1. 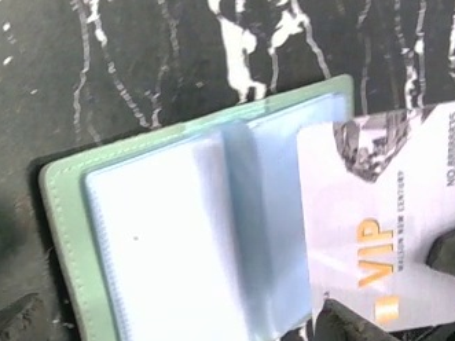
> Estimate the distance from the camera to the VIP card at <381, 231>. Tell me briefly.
I'd estimate 19.9 centimeters.
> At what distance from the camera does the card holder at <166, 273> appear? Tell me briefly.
The card holder at <166, 273> sits about 20.6 centimeters away.
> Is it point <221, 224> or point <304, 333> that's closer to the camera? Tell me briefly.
Point <221, 224> is the nearer one.
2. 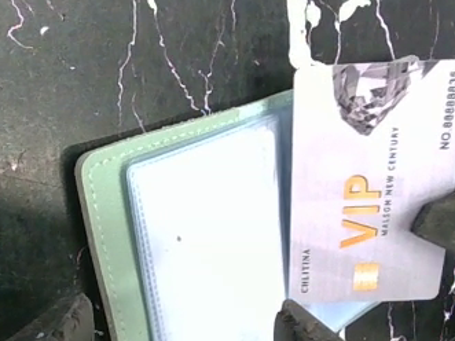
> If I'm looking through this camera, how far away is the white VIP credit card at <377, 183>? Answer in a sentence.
The camera is 19.6 centimeters from the white VIP credit card at <377, 183>.
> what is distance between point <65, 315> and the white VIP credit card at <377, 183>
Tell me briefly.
It's about 11.5 centimeters.
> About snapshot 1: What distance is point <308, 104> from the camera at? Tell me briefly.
Roughly 25.5 centimeters from the viewpoint.
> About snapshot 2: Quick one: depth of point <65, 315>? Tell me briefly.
Close to 11.9 centimeters.
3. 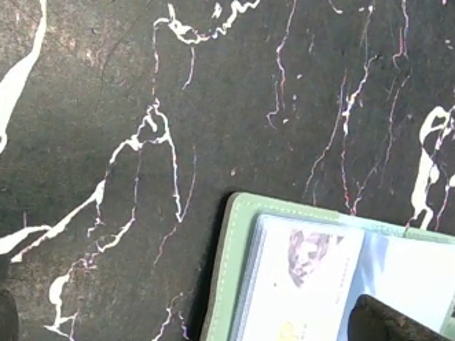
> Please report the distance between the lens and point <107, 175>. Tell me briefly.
About 18.3 centimeters.
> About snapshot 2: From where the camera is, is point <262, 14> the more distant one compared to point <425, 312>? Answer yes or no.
No
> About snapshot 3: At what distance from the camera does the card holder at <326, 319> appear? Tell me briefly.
Estimated at 24.1 centimeters.
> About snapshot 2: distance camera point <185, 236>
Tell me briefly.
The camera is 17.5 centimeters from point <185, 236>.
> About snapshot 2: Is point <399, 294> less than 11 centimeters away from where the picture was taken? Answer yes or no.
No
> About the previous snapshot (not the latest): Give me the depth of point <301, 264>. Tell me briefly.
Estimated at 20.6 centimeters.
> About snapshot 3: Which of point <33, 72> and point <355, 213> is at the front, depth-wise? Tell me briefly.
Point <33, 72> is in front.
